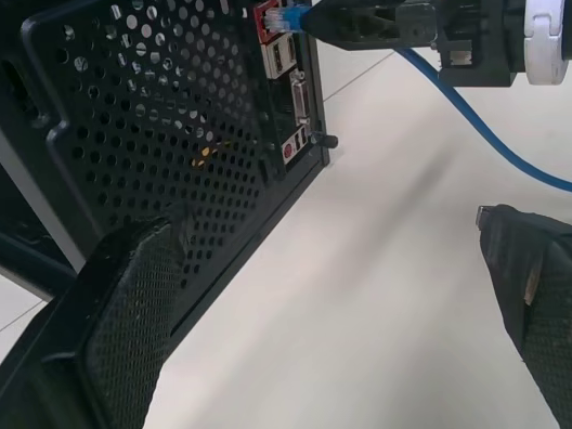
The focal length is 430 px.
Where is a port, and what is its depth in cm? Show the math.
Position in the image: (280, 61)
Edge pixels: (276, 39), (282, 73)
Size in the image = sqrt((282 - 276)**2 + (73 - 39)**2) = 35 px
Actual size ~ 2.0 cm
Depth = focal length * actual size / size in the image = 430 * 2.0 / 35 = 24.6 cm
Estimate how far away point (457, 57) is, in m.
0.164
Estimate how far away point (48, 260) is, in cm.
28.4
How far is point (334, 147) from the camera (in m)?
0.322
